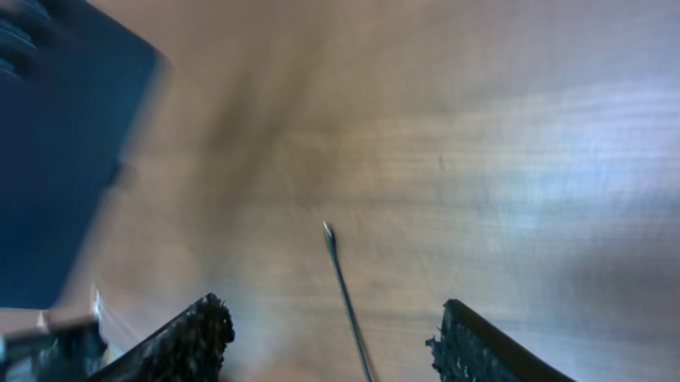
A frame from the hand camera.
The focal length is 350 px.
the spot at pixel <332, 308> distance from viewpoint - 39 cm
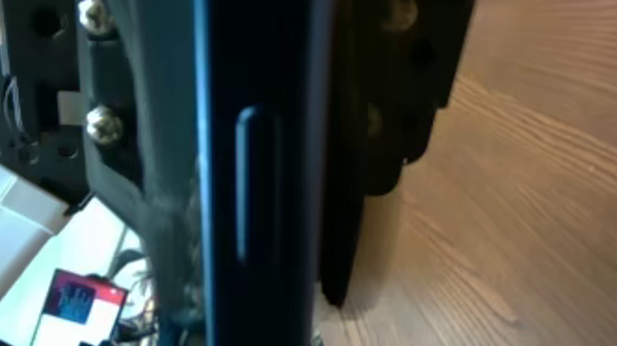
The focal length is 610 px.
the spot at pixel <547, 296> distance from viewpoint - 50 cm
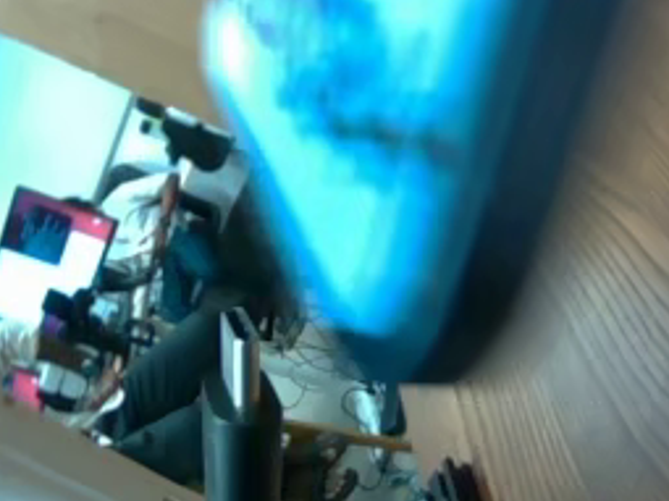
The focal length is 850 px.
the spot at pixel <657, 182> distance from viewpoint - 51 cm
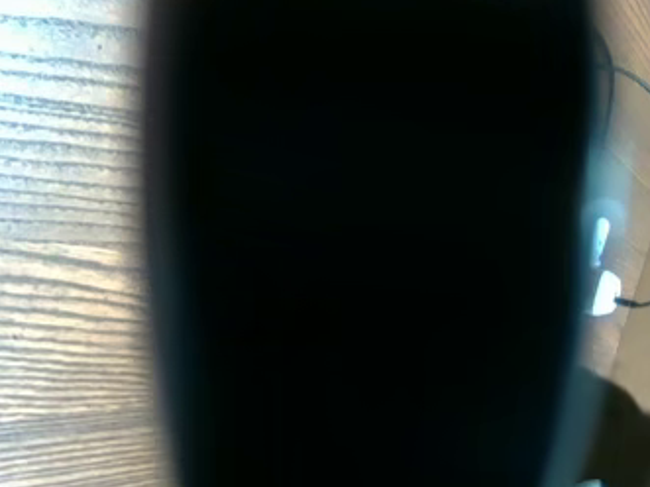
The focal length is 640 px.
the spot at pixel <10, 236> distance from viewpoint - 24 cm
